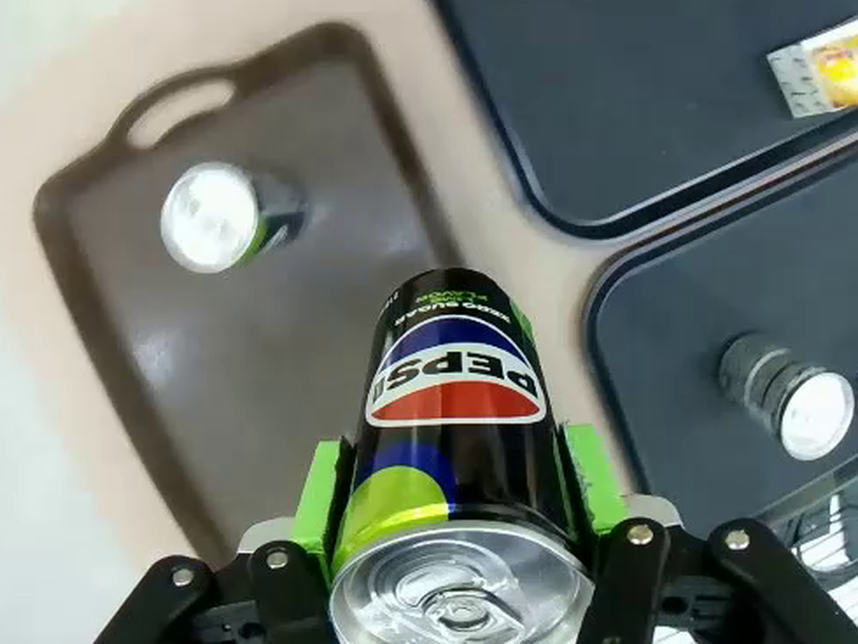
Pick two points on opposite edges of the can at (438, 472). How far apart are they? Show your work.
Real size: about 4.1 cm
Opposite edges: (354, 472), (562, 472)
Apparent size = 562 - 354 = 208 px
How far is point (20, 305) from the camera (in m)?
0.455
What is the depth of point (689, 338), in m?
0.430
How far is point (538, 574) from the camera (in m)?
0.101
